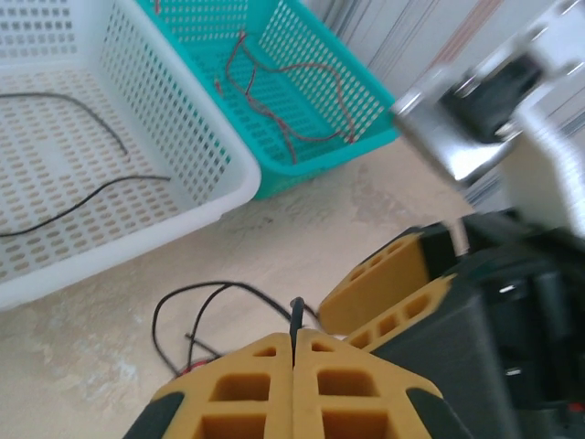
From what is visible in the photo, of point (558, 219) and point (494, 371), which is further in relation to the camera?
point (558, 219)

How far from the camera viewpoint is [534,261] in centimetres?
10.1

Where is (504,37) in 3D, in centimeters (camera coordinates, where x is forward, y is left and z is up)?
(55.8, -34.1, 28.4)

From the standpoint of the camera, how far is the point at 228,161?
0.344m

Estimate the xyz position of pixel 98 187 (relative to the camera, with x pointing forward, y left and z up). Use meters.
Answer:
(0.366, 0.197, 0.030)

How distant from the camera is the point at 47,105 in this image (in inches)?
15.54

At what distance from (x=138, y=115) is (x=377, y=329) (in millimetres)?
396

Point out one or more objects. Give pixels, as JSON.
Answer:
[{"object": "black cable", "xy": [296, 320]}]

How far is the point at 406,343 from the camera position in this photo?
10.1 cm

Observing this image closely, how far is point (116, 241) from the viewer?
24.7 cm

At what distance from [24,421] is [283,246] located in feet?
0.900

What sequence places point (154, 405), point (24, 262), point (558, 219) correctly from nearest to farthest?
point (154, 405)
point (558, 219)
point (24, 262)

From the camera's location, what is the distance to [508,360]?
104 millimetres

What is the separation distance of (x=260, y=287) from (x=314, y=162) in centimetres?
14.5

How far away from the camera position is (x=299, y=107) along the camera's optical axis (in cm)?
57.0

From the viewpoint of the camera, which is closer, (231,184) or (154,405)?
(154,405)

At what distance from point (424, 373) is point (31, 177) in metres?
0.388

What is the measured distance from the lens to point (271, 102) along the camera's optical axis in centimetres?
55.1
